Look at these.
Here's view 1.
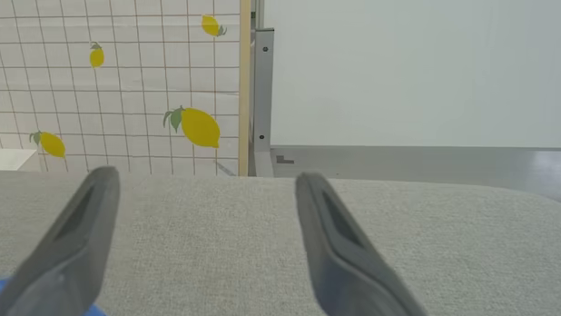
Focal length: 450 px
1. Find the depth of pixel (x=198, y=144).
approximately 37.0 in
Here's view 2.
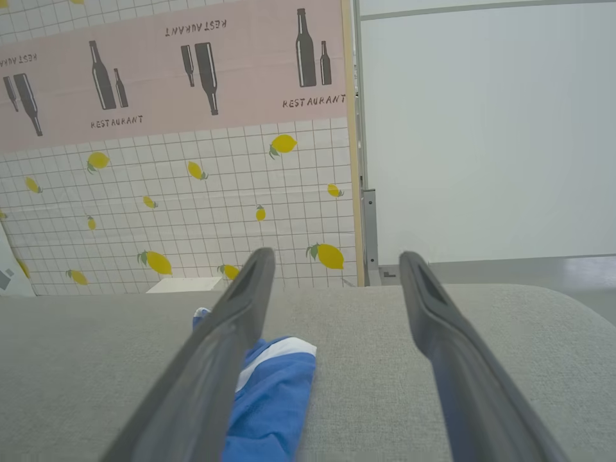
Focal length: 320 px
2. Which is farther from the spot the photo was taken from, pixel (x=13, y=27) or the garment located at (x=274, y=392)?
pixel (x=13, y=27)
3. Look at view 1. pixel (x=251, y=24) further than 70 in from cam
no
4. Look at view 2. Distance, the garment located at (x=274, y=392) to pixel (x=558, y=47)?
approximately 46.0 in
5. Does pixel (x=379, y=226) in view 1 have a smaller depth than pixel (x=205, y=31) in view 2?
yes
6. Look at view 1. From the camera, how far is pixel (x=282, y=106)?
approximately 42.9 in
